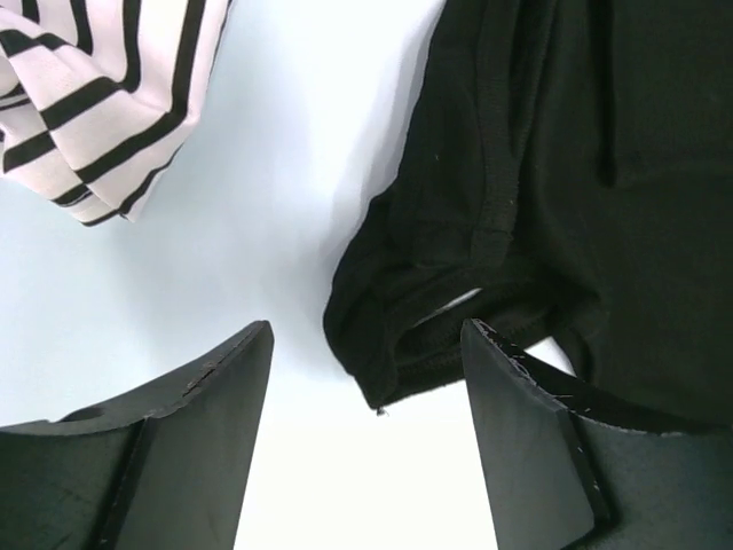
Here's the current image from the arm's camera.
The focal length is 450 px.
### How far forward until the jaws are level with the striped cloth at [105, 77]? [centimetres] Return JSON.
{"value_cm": 5.5}

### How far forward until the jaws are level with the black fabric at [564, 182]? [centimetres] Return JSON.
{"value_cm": 8.8}

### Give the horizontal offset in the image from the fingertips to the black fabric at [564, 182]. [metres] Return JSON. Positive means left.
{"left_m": -0.094}

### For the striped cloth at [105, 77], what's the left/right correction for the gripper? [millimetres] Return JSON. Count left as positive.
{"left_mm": 80}

